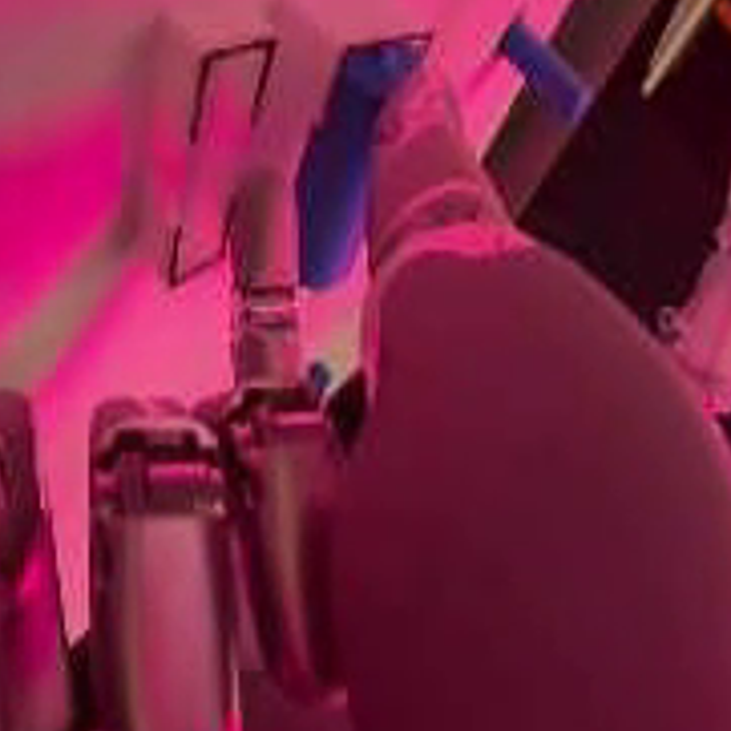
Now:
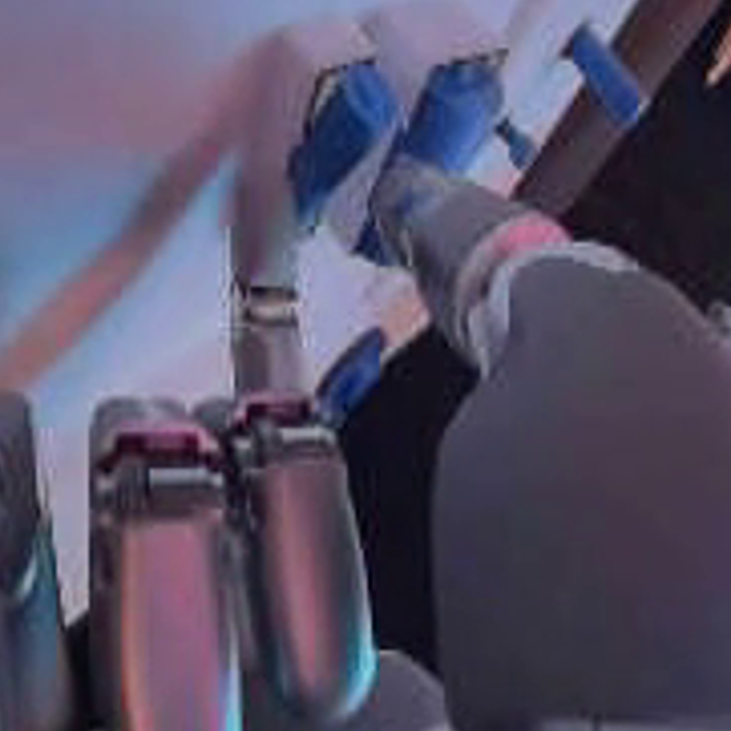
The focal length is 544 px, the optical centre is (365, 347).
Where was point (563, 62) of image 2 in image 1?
[500, 59]
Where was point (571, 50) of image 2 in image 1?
[506, 46]
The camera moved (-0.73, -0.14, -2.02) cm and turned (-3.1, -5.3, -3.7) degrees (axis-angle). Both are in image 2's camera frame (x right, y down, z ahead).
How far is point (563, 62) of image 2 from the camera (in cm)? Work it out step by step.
Same point in image 1: (500, 59)
Lens distortion: too large to triangulate
Depth ≈ 24.4 cm
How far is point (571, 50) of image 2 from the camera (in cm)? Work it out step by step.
Same point in image 1: (506, 46)
Lens distortion: too large to triangulate
Depth ≈ 22.2 cm
